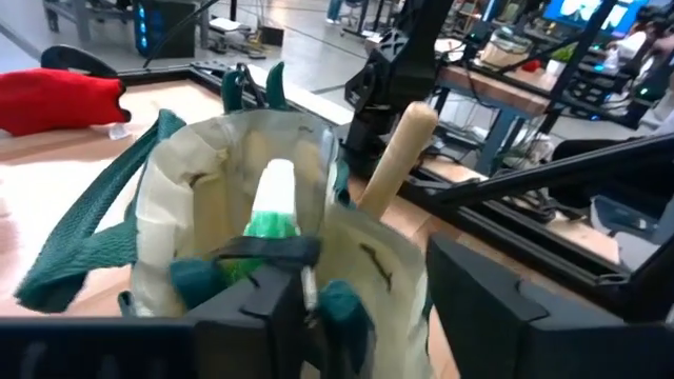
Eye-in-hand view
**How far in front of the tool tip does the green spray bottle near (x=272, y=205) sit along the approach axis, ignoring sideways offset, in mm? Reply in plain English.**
The remaining forward travel before the fingers are even with the green spray bottle near (x=272, y=205) is 20 mm.

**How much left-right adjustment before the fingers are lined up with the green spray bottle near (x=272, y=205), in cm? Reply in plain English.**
In the left-right direction, the green spray bottle near (x=272, y=205) is displaced from the claw by 3.5 cm to the left.

